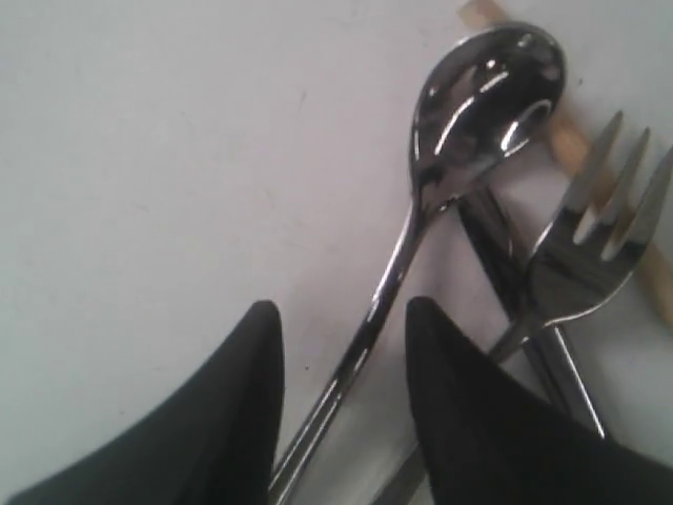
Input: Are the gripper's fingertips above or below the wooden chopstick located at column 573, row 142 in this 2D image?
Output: The gripper's fingertips appear below the wooden chopstick located at column 573, row 142 in the 2D image.
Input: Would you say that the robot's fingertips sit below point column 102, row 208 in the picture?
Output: Yes.
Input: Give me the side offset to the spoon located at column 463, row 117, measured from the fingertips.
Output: Should be 0.033 metres right.
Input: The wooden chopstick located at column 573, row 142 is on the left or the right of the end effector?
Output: Right, as far as I can tell.
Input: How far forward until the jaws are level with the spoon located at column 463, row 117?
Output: 0.031 metres in the pointing direction.
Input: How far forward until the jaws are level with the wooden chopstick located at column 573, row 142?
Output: 0.033 metres.
